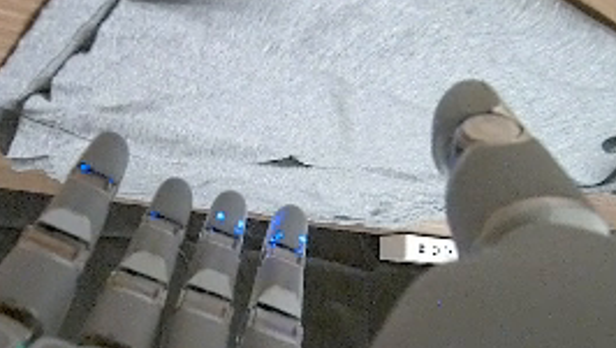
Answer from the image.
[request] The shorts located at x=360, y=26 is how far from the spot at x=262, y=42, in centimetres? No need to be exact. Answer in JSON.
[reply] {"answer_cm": 4}
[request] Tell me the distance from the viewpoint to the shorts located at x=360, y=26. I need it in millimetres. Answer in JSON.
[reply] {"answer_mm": 225}
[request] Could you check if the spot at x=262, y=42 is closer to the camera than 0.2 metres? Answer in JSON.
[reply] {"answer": false}
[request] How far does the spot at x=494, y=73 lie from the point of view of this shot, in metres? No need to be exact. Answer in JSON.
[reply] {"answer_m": 0.27}
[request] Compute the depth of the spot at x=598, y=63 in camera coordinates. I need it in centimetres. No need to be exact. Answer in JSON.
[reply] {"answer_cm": 25}
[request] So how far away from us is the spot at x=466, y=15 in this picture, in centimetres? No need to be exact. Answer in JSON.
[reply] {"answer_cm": 22}
